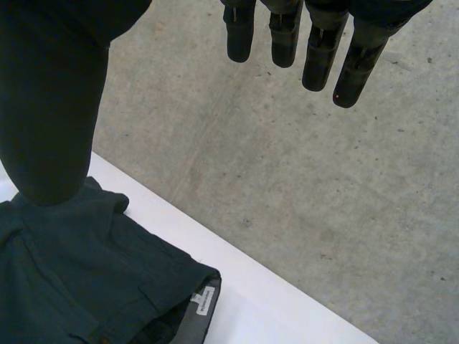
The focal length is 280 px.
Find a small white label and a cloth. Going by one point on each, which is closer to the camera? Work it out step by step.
Small white label: at (203, 300), depth ~ 45.7 cm
Cloth: at (88, 277), depth ~ 40.0 cm
Depths: 40.0 < 45.7
Answer: cloth
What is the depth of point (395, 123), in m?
0.611
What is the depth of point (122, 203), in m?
0.572
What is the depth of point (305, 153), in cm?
67.5
